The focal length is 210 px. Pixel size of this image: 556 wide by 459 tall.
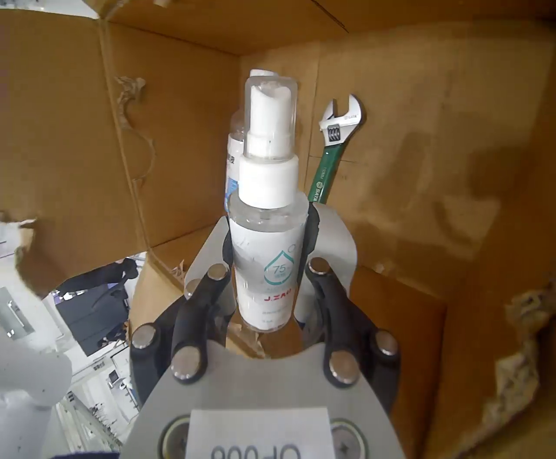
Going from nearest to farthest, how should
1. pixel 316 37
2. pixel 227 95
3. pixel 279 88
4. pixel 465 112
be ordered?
pixel 279 88, pixel 465 112, pixel 316 37, pixel 227 95

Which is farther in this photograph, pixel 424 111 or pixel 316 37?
pixel 316 37

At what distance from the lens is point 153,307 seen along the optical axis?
0.728ft

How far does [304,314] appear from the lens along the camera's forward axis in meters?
0.089

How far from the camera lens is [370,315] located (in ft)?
0.557

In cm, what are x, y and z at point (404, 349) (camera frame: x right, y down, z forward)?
(9.6, 9.3, 14.3)

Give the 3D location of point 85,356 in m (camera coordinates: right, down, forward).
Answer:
(-4.762, 3.512, 4.977)

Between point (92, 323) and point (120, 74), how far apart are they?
676.1cm

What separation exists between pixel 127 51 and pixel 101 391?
7973 mm

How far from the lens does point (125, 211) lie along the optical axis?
8.60 inches

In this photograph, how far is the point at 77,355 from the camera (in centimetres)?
484.5

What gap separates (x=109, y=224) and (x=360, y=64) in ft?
0.931

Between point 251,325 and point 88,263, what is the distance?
0.188 meters

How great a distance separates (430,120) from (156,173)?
0.264 metres

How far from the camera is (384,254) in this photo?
0.211 meters

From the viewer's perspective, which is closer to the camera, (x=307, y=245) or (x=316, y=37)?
(x=307, y=245)

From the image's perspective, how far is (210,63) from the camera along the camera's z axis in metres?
0.230

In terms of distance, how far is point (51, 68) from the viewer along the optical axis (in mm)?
141

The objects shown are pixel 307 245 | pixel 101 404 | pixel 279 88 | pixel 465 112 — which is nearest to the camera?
pixel 279 88

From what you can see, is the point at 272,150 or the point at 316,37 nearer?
the point at 272,150

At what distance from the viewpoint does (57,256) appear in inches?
7.22

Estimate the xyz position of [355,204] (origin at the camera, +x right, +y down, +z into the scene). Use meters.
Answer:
(0.087, -0.016, 0.215)

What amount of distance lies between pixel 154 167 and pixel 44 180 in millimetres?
92
